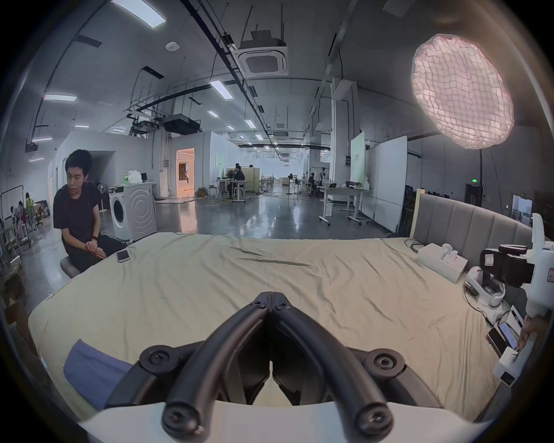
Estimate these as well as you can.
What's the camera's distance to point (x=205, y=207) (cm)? 465.2 centimetres.
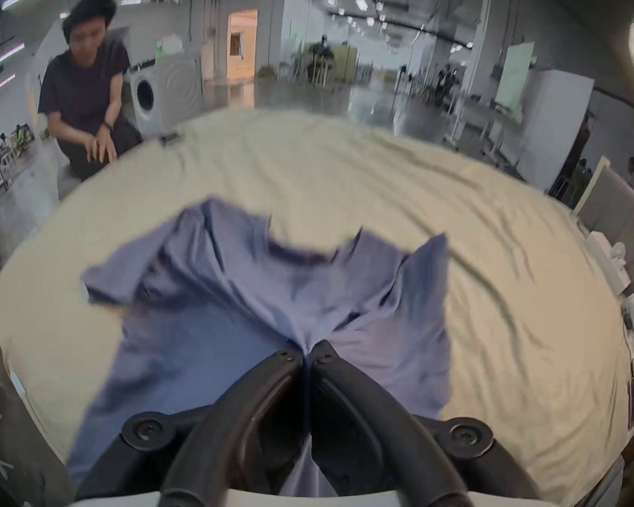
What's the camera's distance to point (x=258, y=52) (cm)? 469.1 centimetres.
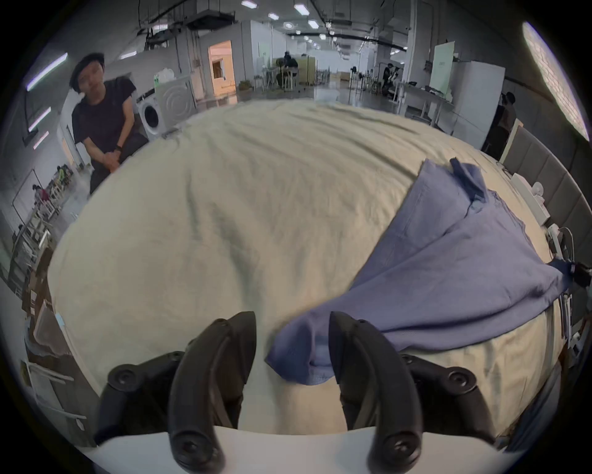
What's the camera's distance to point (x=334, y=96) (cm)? 343.2 centimetres.
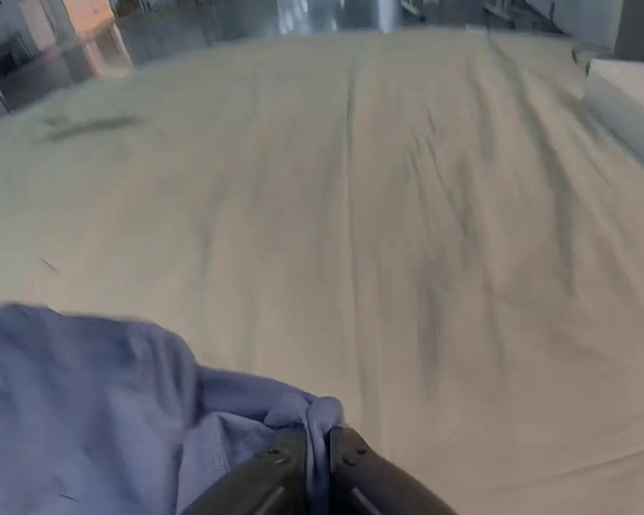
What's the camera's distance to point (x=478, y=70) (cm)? 47.3 centimetres.
